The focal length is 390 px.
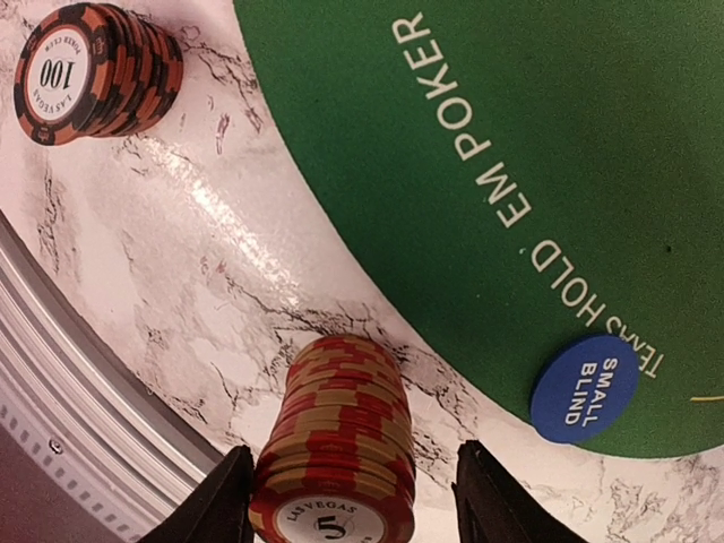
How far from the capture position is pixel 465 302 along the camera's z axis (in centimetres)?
12.1

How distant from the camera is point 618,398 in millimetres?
124

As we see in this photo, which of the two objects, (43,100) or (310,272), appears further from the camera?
(310,272)

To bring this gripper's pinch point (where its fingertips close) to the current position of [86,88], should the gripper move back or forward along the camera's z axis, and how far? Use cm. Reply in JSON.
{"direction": "back", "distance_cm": 1.9}

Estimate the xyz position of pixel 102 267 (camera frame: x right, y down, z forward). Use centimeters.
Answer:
(-9.6, 0.0, 12.9)

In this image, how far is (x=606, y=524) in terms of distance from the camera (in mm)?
156

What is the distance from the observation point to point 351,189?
0.114m

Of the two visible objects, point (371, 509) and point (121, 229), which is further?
point (121, 229)

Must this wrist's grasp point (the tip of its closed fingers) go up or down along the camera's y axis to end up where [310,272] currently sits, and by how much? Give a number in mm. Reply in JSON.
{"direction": "up", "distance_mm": 51}

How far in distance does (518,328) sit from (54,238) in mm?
181

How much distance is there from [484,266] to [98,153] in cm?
14.0

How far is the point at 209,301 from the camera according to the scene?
0.425 ft

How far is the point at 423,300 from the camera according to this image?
0.400 feet

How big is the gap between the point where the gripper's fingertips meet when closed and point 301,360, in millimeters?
41

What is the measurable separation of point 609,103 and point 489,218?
58mm

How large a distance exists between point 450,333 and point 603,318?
0.191 ft

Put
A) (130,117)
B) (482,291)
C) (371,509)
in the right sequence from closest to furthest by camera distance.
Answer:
1. (371,509)
2. (130,117)
3. (482,291)

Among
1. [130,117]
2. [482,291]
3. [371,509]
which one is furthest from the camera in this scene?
[482,291]

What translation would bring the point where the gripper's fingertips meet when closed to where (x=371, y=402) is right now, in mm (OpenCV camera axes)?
(4, -18, 1)

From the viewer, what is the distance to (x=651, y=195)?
107 millimetres

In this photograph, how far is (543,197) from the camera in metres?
0.111

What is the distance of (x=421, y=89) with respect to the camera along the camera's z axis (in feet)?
0.343

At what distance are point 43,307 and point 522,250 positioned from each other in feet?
0.645

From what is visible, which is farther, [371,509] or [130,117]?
[130,117]

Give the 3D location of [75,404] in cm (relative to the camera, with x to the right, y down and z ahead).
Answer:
(-13.9, 6.8, 15.3)

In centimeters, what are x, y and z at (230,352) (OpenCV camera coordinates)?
(-4.4, 3.1, 13.5)

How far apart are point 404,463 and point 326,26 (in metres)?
0.120
